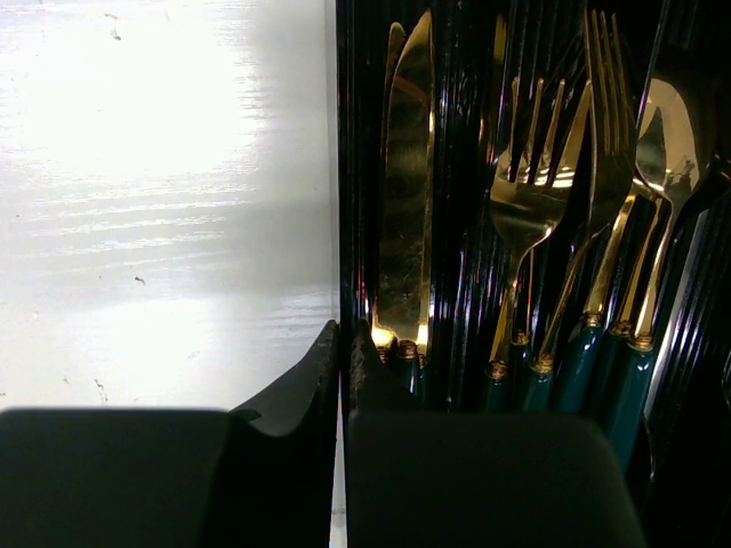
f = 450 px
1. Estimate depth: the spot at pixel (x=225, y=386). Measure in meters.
0.182m.
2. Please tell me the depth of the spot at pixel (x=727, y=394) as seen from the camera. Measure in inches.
6.9in.
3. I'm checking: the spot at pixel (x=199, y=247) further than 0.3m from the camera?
No.
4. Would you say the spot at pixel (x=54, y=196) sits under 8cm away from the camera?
No.
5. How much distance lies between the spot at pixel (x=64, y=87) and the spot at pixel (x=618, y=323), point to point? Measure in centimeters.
20.2cm.
